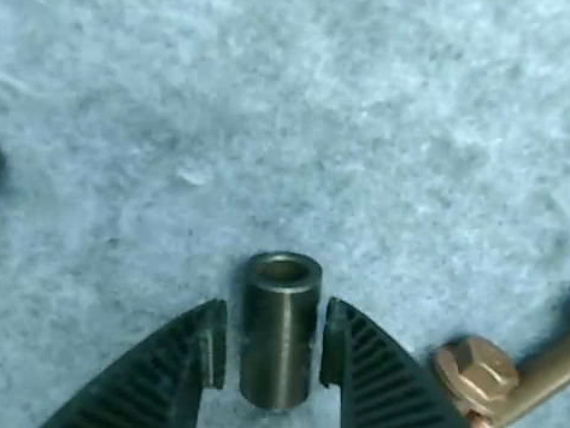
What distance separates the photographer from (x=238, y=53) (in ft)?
0.35

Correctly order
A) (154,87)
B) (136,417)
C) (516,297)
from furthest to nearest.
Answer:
(516,297) → (154,87) → (136,417)

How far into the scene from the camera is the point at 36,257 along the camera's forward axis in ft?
0.42

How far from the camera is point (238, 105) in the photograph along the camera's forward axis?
0.11 meters

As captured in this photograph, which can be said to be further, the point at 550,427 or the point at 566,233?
the point at 550,427

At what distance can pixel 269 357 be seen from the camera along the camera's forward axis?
11.8cm

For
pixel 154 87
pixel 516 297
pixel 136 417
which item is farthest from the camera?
pixel 516 297

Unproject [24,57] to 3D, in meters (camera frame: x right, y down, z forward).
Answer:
(-0.052, -0.031, 0.107)

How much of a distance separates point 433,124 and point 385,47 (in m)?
0.02

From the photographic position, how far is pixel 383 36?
0.347 ft

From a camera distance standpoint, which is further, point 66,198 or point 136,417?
point 66,198

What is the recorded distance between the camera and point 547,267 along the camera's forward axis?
0.13 m

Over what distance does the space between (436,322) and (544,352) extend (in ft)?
0.09

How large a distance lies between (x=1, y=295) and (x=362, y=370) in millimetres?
90

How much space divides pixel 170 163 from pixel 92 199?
0.02 meters

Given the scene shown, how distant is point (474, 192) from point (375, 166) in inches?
0.89

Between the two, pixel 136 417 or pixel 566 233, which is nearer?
pixel 136 417

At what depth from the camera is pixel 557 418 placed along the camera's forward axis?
15.0 centimetres

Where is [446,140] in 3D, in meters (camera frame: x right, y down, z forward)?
(0.034, -0.015, 0.115)

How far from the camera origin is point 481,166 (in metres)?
0.12

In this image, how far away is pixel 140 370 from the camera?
0.10 m

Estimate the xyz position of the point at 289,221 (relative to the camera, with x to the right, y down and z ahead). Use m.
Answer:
(0.001, 0.002, 0.124)

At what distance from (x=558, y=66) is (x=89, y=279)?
113 millimetres
